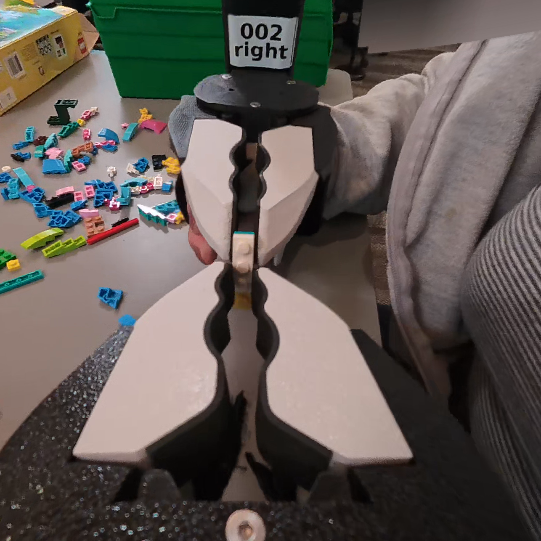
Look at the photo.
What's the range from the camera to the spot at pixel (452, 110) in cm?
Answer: The spot at pixel (452, 110) sits about 22.3 cm away.
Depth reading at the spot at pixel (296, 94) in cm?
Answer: Estimated at 21.0 cm.
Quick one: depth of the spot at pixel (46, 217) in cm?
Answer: 29.4 cm from the camera.
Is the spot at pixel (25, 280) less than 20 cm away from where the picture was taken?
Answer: no
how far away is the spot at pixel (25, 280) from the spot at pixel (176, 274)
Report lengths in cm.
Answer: Best guess: 11.1 cm.
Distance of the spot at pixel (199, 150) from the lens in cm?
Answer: Estimated at 16.6 cm.
